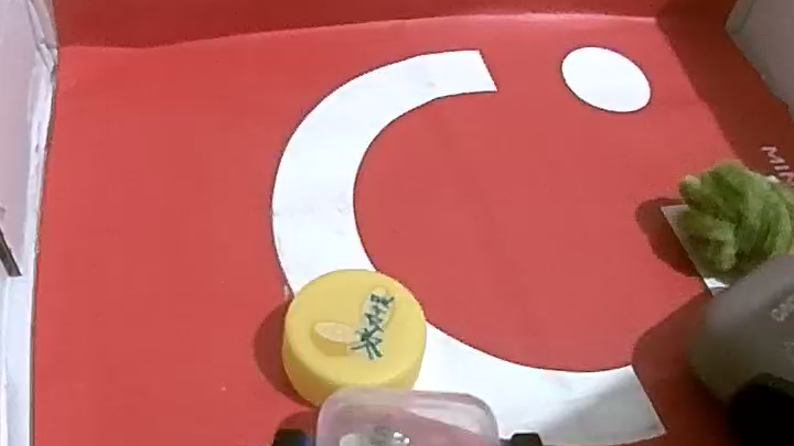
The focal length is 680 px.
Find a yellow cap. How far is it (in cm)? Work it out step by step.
Position in the image: (353, 330)
Opposite edges: (283, 346), (424, 319)
Size in pixels = √((424 - 283)² + (346 - 319)²) = 144 px
Actual size ≈ 2.9 cm
Depth = focal length · actual size / size in pixels = 680 · 2.9 / 144 = 13.7 cm
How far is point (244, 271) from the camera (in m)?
0.155
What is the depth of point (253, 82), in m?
0.193
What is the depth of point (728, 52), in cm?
24.2
